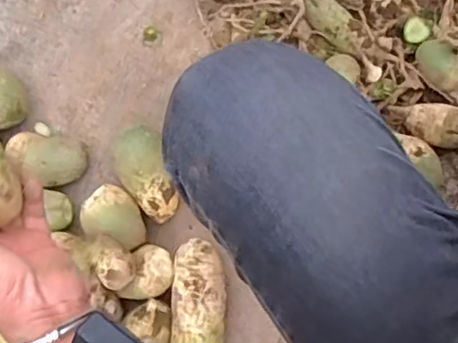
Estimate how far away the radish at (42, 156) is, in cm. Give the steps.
Edges: (5, 150), (88, 158)
Physical size ≈ 11.0 cm
Size in the image = √((88 - 5)² + (158 - 150)²) = 83 px
Focal length ≈ 590 px
Depth = focal length · physical size / size in the image = 590 · 11.0 / 83 = 78.2 cm
